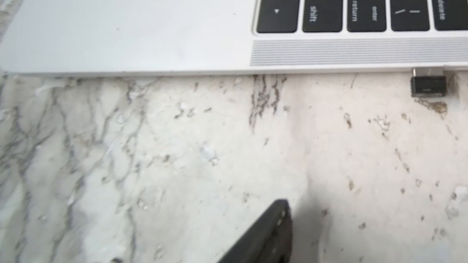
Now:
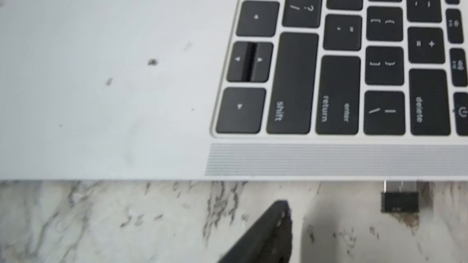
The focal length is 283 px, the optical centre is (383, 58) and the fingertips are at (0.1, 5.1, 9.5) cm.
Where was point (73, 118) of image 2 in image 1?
[127, 23]
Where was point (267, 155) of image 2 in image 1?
[304, 49]
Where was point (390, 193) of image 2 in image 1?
[419, 77]
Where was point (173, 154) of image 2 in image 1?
[219, 50]
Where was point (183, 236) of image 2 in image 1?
[231, 125]
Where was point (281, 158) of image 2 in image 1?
[317, 51]
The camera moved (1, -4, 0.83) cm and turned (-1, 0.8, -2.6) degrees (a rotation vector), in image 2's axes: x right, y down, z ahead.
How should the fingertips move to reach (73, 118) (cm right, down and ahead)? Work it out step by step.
Match in image 1: (127, 23)
Lens distortion: small
Corrected for the turn = (127, 23) rotated by (1, -0.8, 2.6) degrees = (121, 6)
Disparity in y = 6 - 118 = -112 px
Pixels from centre = 6 - 58 = -52 px
Depth = (focal length · move down - pixels from centre · move ahead) / disparity = (283 · (-4) - (-52) · 0.83) / (-112) = (-1132 - (-43.16)) / (-112) = -1088.84 / (-112) = 9.7 cm
Right of the camera ≈ -10.7 cm
Down from the camera ≈ 1.9 cm
From the fingertips = (right, down, depth) - fingertips = (-10.7, 1.9, 9.7) - (0.1, 5.1, 9.5) = (-10.8, -3.2, 0.2) cm
Between the fingers? no
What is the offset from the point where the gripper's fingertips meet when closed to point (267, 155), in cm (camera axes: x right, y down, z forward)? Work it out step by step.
Match in image 1: (304, 49)
Lens distortion: small
Corrected for the turn = (304, 49) rotated by (1, -0.8, 2.6) degrees = (300, 40)
Disparity in y = 40 - 155 = -115 px
Pixels from centre = 40 - 58 = -18 px
Depth = (focal length · move down - pixels from centre · move ahead) / disparity = (283 · (-4) - (-18) · 0.83) / (-115) = (-1132 - (-14.94)) / (-115) = -1117.06 / (-115) = 9.7 cm
Right of the camera ≈ -4.0 cm
Down from the camera ≈ 3.1 cm
From the fingertips = (right, down, depth) - fingertips = (-4.0, 3.1, 9.7) - (0.1, 5.1, 9.5) = (-4.1, -2.0, 0.2) cm
Between the fingers? maybe
